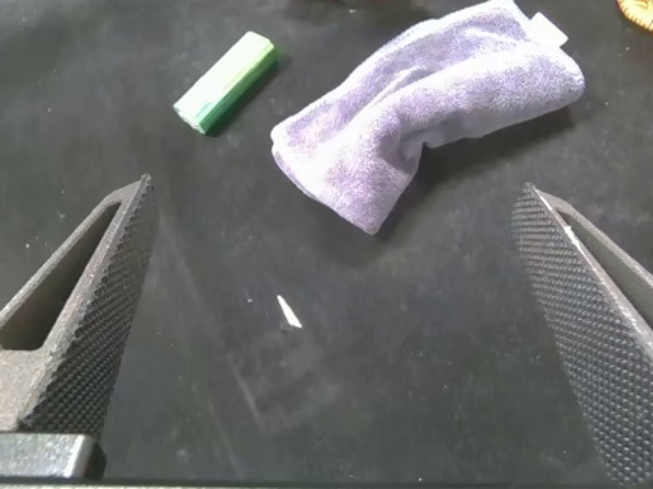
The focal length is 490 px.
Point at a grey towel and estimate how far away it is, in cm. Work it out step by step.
Pixel: (471, 74)
Edges: (303, 189), (538, 34)
Size in pixels = √((538 - 303)² + (189 - 34)²) = 282 px
True size ≈ 16.2 cm
Depth = focal length × true size / size in pixels = 490 × 16.2 / 282 = 28.1 cm
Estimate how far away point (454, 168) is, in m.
0.287
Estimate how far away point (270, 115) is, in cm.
34.2
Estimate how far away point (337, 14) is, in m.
0.369
